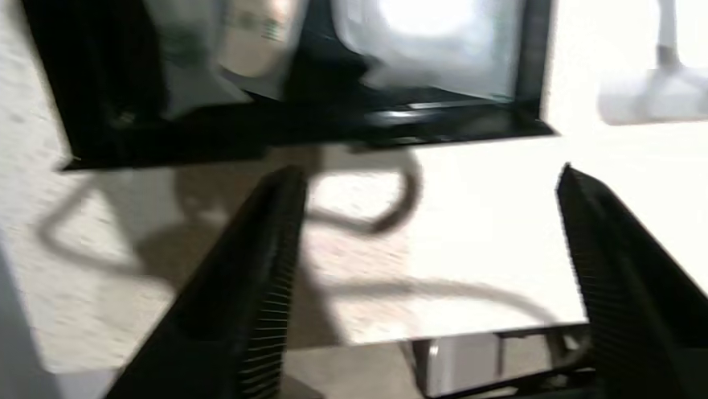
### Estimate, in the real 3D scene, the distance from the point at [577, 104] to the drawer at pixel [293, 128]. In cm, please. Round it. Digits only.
15

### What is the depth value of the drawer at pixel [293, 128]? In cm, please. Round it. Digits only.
25

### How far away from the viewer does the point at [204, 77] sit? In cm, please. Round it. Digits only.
25

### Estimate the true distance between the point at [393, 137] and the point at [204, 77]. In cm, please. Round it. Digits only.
9

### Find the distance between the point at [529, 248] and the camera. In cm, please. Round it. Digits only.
30

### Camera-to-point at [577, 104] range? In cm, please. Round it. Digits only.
27

